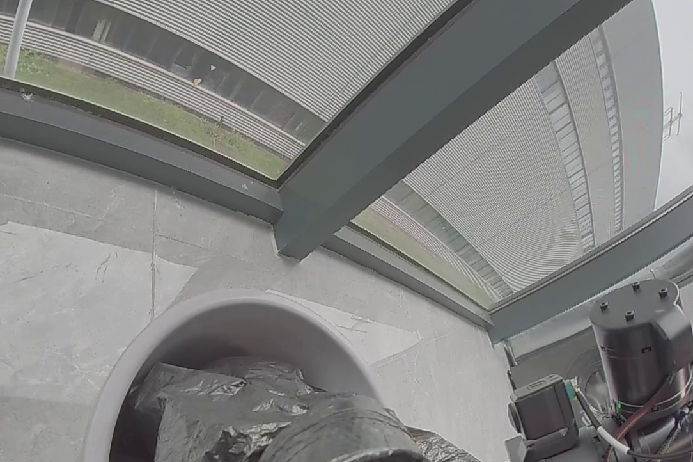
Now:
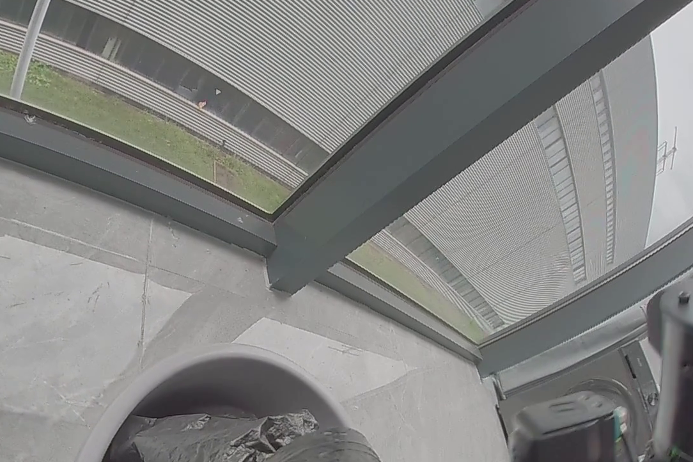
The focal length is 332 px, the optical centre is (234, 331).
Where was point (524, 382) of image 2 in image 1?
[535, 348]
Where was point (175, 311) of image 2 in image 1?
[185, 279]
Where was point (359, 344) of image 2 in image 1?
[370, 309]
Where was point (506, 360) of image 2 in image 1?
[517, 326]
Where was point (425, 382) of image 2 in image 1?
[437, 347]
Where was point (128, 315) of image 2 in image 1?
[138, 284]
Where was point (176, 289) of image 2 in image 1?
[184, 257]
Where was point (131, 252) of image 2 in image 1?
[137, 222]
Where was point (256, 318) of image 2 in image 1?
[266, 285]
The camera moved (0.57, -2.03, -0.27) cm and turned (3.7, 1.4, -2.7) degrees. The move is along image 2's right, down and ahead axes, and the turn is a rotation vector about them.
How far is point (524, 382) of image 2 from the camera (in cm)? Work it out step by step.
Same point in image 1: (535, 348)
Lens distortion: too large to triangulate
Depth by eye ≈ 148.3 cm
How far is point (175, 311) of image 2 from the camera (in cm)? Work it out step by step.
Same point in image 1: (185, 279)
Lens distortion: small
Corrected for the turn = (185, 279) rotated by (-3.7, -1.4, 2.7) degrees = (179, 298)
Disparity in y = 298 - 311 = -13 px
Pixels from centre = 298 - 331 = -33 px
Depth = (focal length × move down - pixels from centre × move ahead) / disparity = (332 × (-2.03) - (-33) × (-0.27)) / (-13) = (-673.96 - 8.91) / (-13) = -682.87 / (-13) = 52.5 cm
